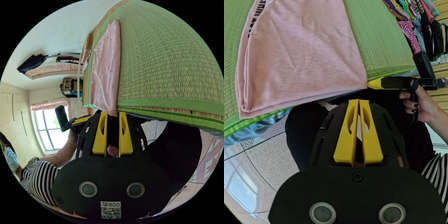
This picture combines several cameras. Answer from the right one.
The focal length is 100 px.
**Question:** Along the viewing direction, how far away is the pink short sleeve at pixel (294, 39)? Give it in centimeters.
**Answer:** 25.0 cm.

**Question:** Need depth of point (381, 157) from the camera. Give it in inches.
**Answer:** The depth is 2.4 in.

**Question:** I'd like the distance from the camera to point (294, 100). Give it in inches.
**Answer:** 9.9 in, roughly.

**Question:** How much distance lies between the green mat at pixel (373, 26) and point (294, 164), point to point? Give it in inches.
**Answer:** About 58.2 in.

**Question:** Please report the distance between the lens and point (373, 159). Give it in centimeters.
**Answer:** Roughly 6.0 cm.

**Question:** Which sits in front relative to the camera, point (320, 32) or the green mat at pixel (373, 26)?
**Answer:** Point (320, 32) is the nearer one.

